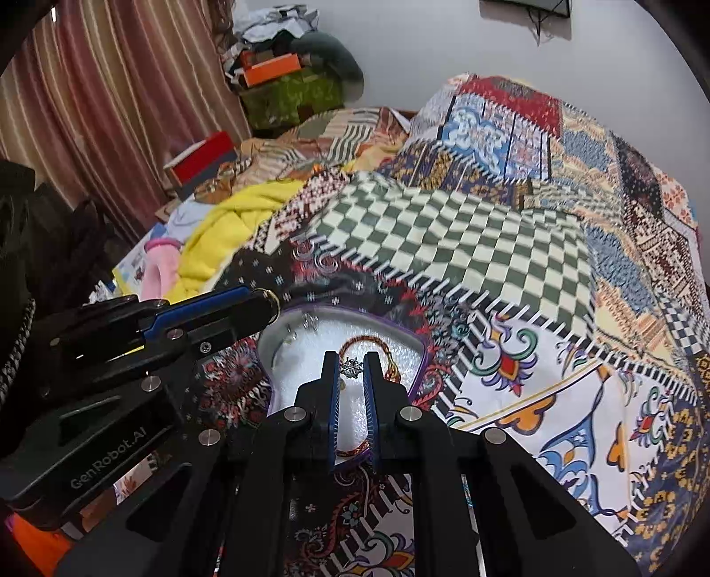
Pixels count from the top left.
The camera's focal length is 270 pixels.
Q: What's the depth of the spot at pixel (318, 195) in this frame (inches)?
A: approx. 12.1 inches
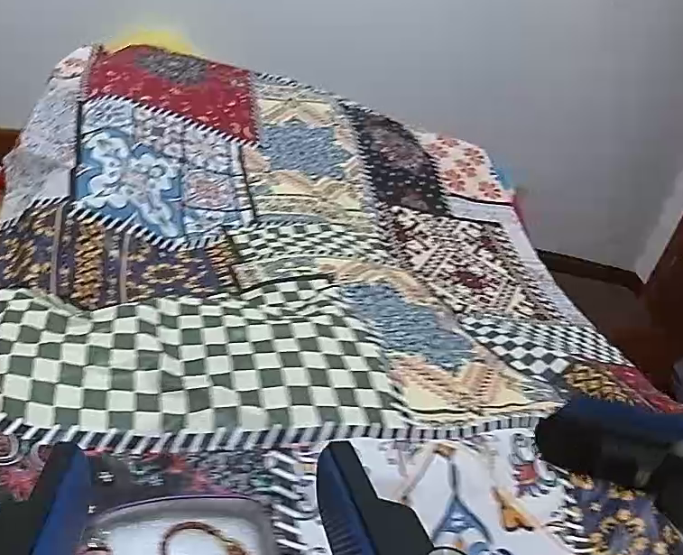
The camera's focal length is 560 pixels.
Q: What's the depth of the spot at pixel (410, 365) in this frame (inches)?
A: approx. 15.1 inches
